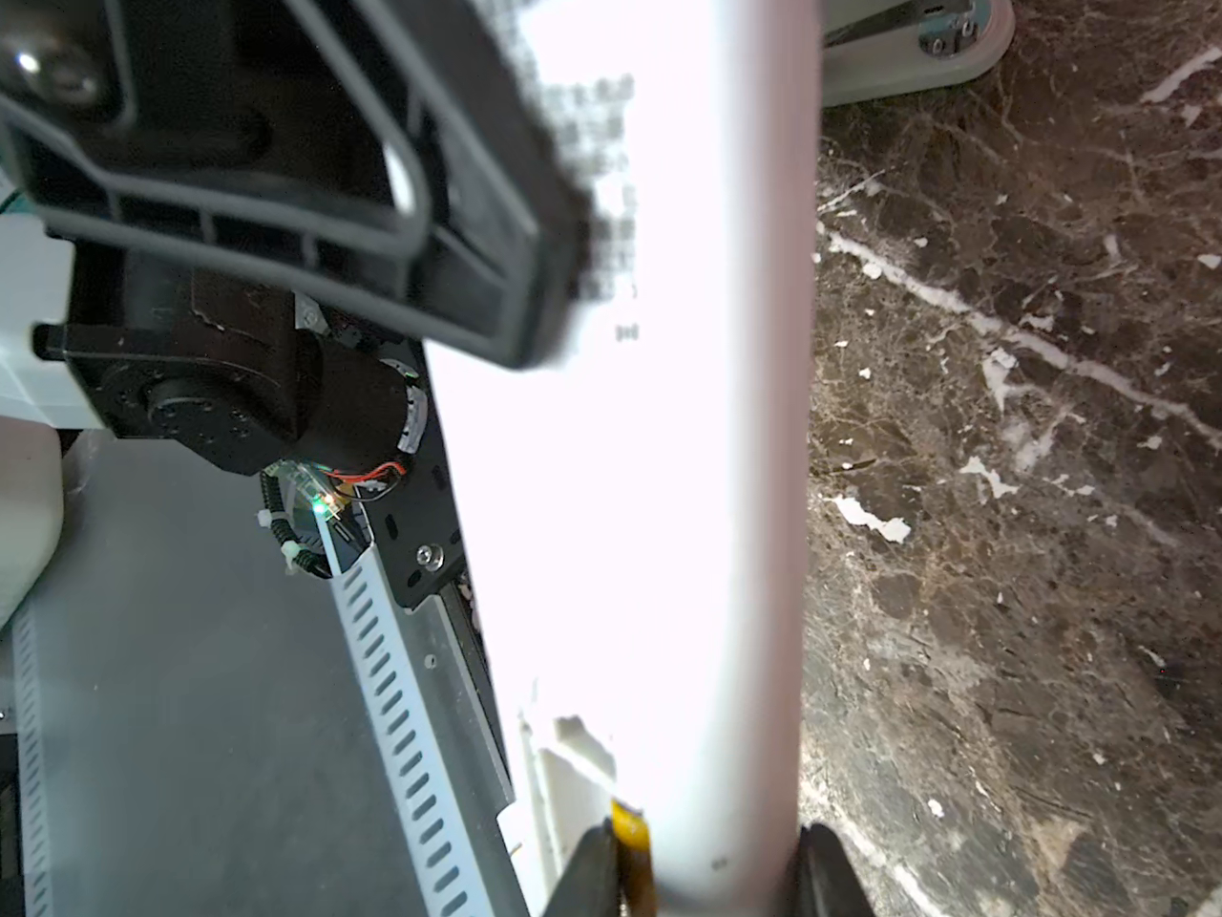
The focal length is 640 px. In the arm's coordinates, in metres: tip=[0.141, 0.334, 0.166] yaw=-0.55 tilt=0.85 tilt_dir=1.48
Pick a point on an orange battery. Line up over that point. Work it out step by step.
Orange battery: pixel (634, 882)
Spot straight below the gripper: (694, 862)
Error right in the picture ≈ -0.002 m
Error up in the picture ≈ 0.000 m
Picture right, in the arm's axes = (cos(yaw), sin(yaw)) = (cos(-0.55), sin(-0.55)) = (0.853, -0.523)
Picture up, in the arm's axes = (-sin(yaw), cos(yaw)) = (0.523, 0.853)
Move = error right × picture right + error up × picture up = -0.002 × (0.853, -0.523) + 0.000 × (0.523, 0.853) = (-0.002, 0.001) m
Goal = tip + move = (0.141, 0.334) + (-0.002, 0.001) = (0.139, 0.335) m
Length of the move = √((-0.002)² + 0.001²) = 0.002 m
Lined up already (within 0.02 m)? 0.002 < 0.02, so yes
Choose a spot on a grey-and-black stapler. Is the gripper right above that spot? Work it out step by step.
Grey-and-black stapler: pixel (911, 31)
Spot straight below the gripper: (694, 862)
Error right in the picture ≈ 0.033 m
Error up in the picture ≈ 0.267 m
Picture right, in the arm's axes = (cos(yaw), sin(yaw)) = (cos(-0.55), sin(-0.55)) = (0.853, -0.523)
Picture up, in the arm's axes = (-sin(yaw), cos(yaw)) = (0.523, 0.853)
Move = error right × picture right + error up × picture up = 0.033 × (0.853, -0.523) + 0.267 × (0.523, 0.853) = (0.168, 0.210) m
Goal = tip + move = (0.141, 0.334) + (0.168, 0.210) = (0.309, 0.544) m
Length of the move = √(0.168² + 0.210²) = 0.269 m
Lined up (within 0.02 m)? 0.269 ≥ 0.02, so no
